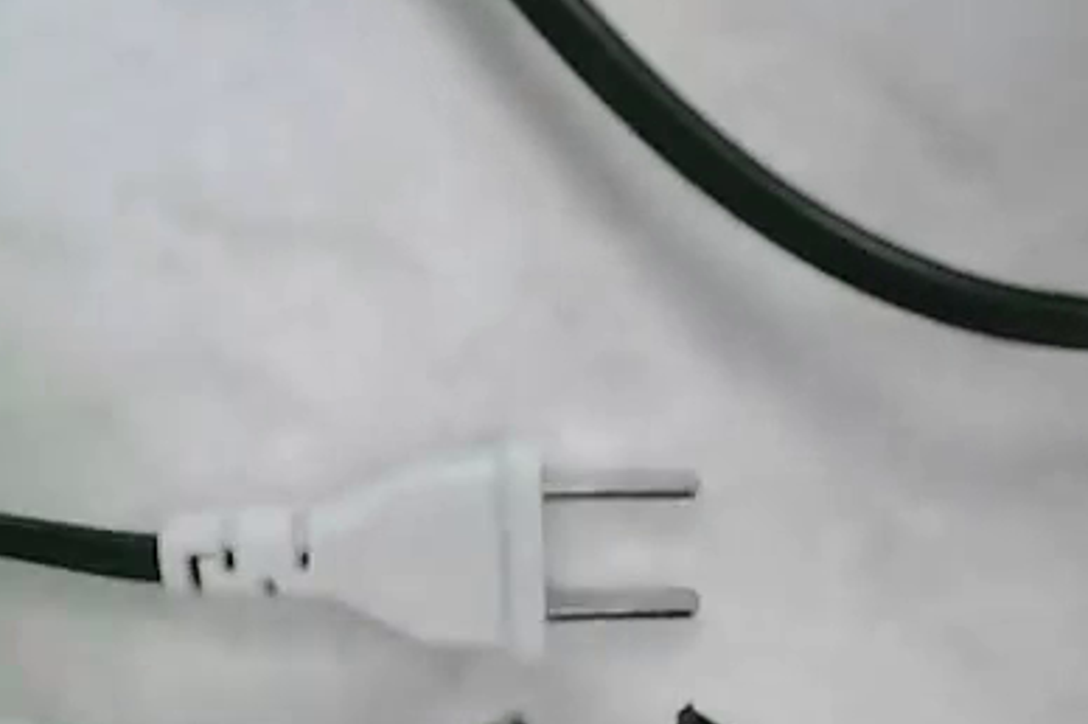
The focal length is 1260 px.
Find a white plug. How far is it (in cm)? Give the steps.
Position in the image: (433, 551)
Opposite edges: (420, 635), (445, 457)
Size in the image = sqrt((445 - 420)**2 + (635 - 457)**2) = 180 px
Physical size ~ 2.1 cm
Distance from the camera = focal length * physical size / size in the image = 1260 * 2.1 / 180 = 14.7 cm
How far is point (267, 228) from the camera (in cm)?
13.6
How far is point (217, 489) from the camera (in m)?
0.144
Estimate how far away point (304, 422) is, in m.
0.141
